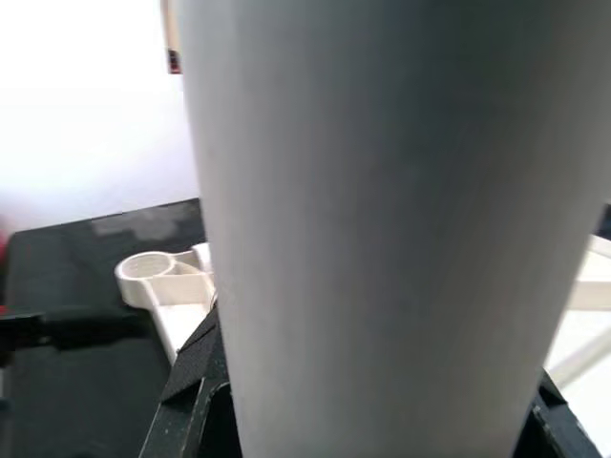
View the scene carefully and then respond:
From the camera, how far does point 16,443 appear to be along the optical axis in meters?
0.27

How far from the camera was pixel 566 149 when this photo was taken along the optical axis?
0.04 metres

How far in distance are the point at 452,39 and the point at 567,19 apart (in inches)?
0.45

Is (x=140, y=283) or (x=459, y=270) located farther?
(x=140, y=283)

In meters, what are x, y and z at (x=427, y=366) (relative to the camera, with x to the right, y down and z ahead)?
(0.017, 0.019, 0.053)

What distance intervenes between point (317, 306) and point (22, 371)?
38.8 cm

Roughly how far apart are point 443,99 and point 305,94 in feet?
0.05

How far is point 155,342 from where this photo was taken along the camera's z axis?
0.36 metres

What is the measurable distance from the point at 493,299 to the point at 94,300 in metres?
0.47

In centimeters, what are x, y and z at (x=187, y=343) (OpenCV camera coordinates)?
(-2.5, 2.6, 8.3)

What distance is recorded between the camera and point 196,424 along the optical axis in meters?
0.06

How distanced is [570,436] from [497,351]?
24 mm

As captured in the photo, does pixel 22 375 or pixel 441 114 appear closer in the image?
pixel 441 114

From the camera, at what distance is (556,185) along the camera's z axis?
0.143 ft

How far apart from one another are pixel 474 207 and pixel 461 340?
0.02 m

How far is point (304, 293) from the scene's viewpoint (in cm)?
5.0

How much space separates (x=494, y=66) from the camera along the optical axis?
38 millimetres

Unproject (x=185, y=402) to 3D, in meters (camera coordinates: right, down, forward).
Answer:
(-0.020, 0.029, 0.064)

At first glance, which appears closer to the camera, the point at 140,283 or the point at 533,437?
the point at 533,437

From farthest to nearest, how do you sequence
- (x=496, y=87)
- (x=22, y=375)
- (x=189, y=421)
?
(x=22, y=375), (x=189, y=421), (x=496, y=87)

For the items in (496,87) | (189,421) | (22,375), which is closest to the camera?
(496,87)

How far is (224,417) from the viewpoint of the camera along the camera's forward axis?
0.212ft

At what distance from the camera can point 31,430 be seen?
11.13 inches
